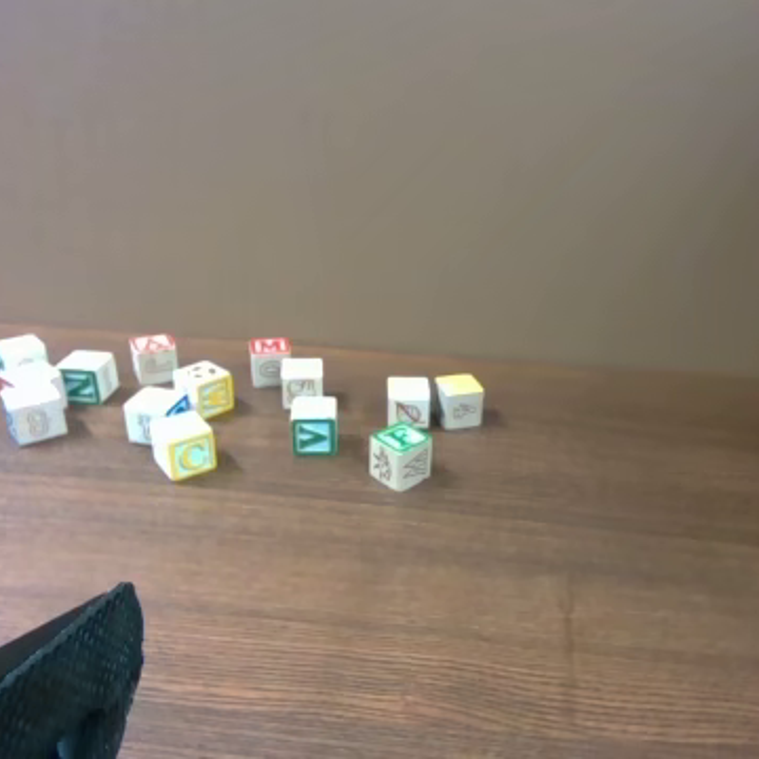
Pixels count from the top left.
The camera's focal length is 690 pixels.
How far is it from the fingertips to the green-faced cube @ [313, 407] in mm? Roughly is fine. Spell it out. three hundred ninety millimetres
